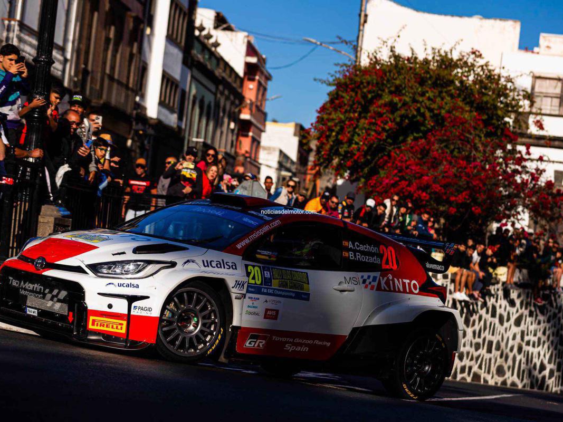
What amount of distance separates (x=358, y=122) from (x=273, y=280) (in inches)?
1150

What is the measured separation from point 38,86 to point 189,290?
424 centimetres

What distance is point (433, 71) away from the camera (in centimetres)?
3609

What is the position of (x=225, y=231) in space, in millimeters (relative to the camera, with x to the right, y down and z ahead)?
(-558, 201, 9199)

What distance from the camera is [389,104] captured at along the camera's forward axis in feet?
121

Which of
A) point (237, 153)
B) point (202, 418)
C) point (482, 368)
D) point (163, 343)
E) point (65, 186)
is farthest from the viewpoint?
point (237, 153)

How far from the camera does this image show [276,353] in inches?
358

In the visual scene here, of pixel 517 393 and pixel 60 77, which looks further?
pixel 60 77

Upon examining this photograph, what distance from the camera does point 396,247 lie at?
34.0 ft

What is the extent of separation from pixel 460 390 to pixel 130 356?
29.2 feet

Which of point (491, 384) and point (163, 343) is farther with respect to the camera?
point (491, 384)

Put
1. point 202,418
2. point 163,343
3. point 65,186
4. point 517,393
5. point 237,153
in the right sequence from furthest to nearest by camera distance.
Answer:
1. point 237,153
2. point 517,393
3. point 65,186
4. point 163,343
5. point 202,418

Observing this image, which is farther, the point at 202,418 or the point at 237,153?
the point at 237,153

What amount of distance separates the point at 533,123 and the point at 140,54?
17.7 metres

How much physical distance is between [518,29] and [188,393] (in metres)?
39.7

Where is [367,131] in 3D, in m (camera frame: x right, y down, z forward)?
(3.42, -3.18, 37.04)

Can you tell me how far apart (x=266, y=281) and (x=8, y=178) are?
3813mm

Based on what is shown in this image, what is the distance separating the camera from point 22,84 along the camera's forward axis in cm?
1196

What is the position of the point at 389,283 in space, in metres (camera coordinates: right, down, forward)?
(1.16, 0.77, 10.00)

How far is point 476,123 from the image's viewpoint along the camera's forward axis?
33673mm

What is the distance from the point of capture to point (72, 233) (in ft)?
30.0

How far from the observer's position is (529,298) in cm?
2544

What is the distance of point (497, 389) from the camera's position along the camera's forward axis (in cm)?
2173
